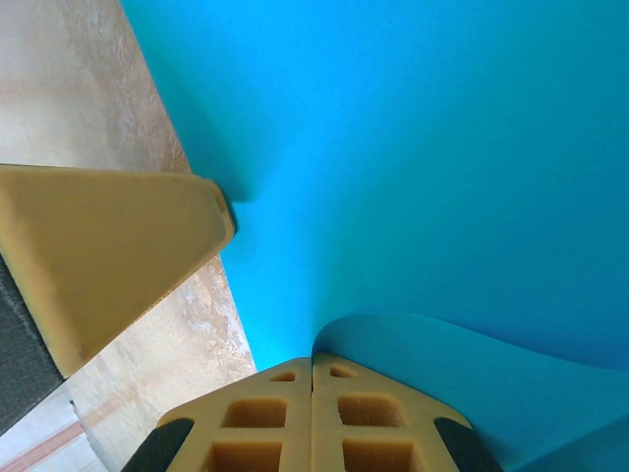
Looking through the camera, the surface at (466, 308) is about 59 mm away.
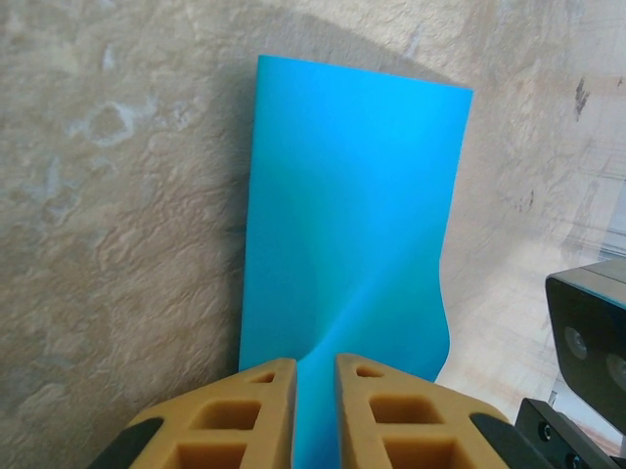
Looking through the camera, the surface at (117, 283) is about 64 mm away.
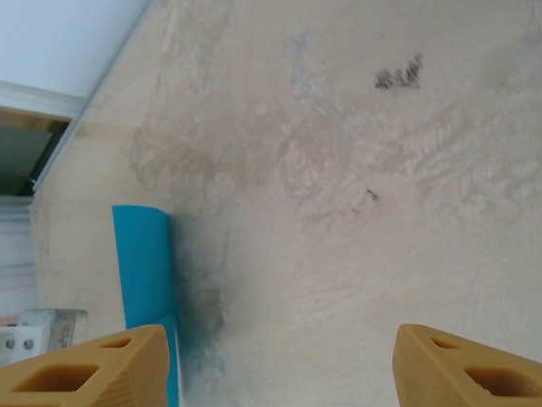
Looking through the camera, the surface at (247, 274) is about 321 mm away.
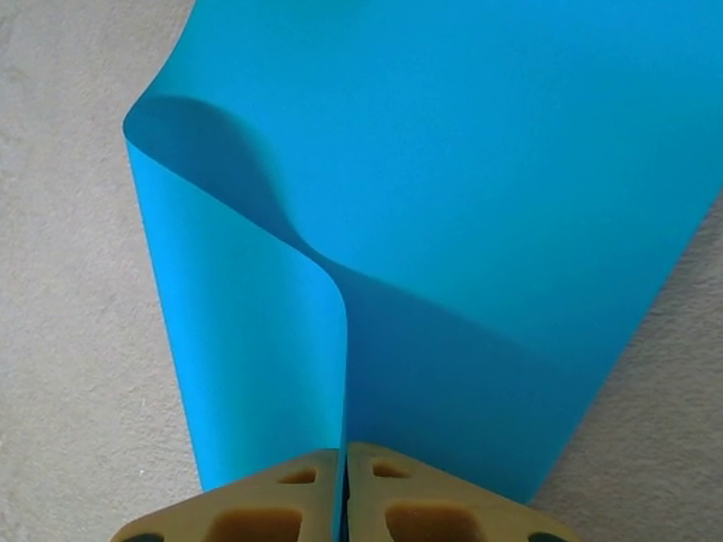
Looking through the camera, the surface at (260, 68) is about 101 mm away.
